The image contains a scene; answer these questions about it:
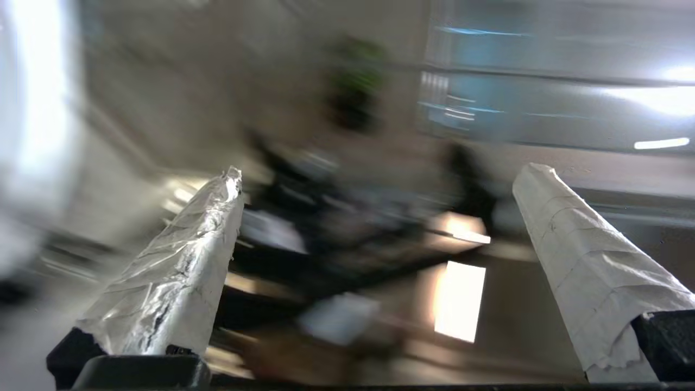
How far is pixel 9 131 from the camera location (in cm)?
41.8

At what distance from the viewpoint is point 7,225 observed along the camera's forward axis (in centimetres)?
40.2

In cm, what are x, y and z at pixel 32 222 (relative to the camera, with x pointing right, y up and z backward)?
(-38.4, -2.7, -42.4)

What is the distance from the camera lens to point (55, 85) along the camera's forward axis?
442 mm

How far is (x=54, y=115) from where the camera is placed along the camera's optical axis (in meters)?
0.443

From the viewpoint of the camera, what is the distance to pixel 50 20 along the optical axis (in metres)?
0.428

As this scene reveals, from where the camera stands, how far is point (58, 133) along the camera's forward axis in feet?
1.471

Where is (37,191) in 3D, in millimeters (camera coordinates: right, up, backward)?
(-386, 10, -432)

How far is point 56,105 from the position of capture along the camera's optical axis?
1.459ft

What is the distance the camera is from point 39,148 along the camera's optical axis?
433 mm

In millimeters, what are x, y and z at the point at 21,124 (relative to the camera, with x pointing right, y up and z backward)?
(-395, 91, -422)

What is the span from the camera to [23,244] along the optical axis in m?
0.412
